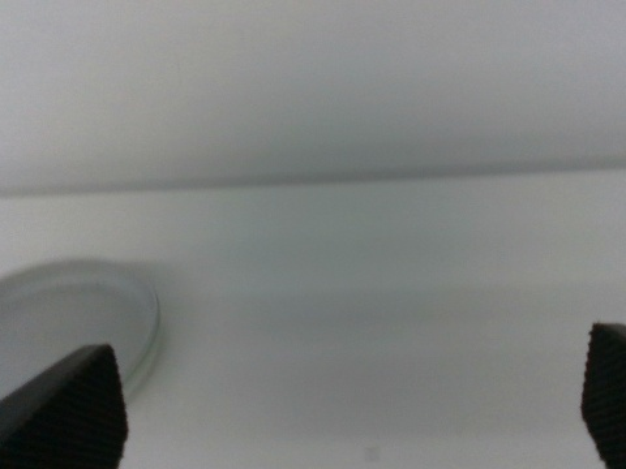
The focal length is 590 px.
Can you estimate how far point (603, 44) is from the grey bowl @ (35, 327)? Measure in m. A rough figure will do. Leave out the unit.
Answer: 0.58
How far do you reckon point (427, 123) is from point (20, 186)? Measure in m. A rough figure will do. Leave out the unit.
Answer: 0.49
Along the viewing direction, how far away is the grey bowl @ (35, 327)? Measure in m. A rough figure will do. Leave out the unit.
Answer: 0.47
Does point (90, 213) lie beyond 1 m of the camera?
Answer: No.
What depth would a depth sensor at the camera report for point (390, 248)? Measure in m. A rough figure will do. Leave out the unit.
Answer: 0.52
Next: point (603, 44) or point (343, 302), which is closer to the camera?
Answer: point (343, 302)
